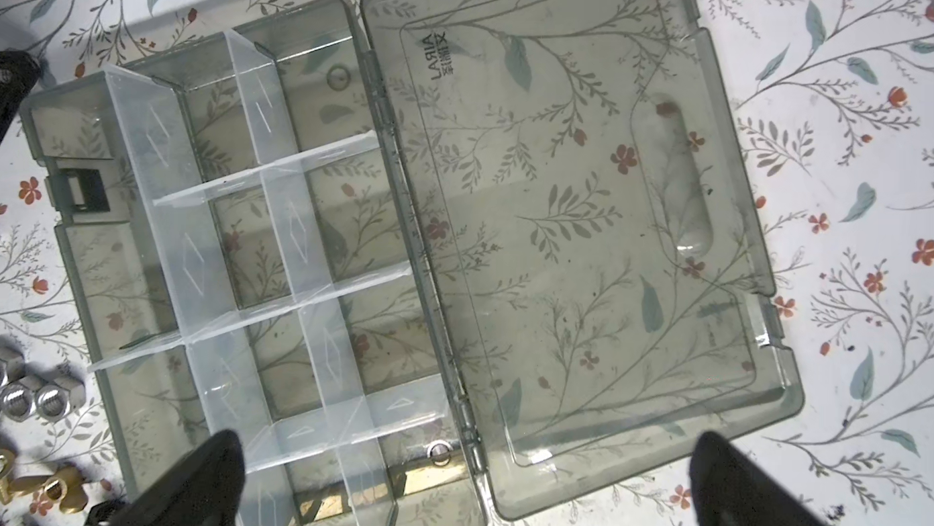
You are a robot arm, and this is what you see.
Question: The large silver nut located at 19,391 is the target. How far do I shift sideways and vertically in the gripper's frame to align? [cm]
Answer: left 29.9, down 15.7

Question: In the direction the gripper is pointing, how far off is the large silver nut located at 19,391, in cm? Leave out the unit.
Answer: 15.8

